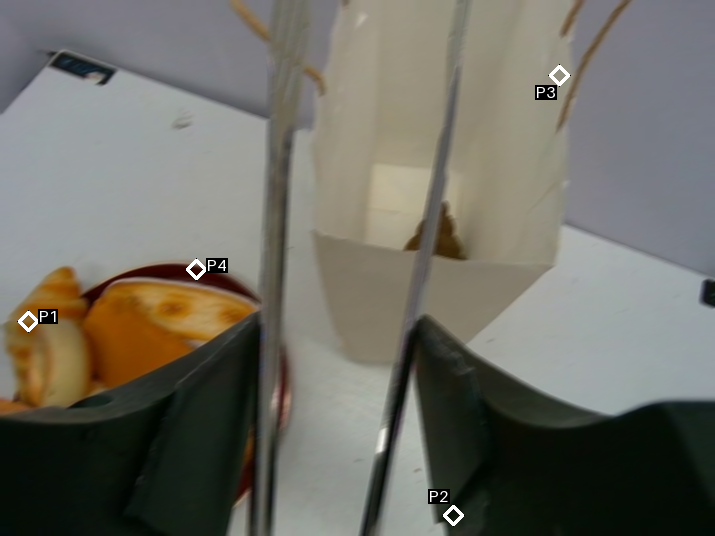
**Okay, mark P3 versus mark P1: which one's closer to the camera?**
mark P3

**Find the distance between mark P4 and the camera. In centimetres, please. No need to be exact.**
52 centimetres

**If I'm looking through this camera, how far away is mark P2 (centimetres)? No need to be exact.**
9 centimetres

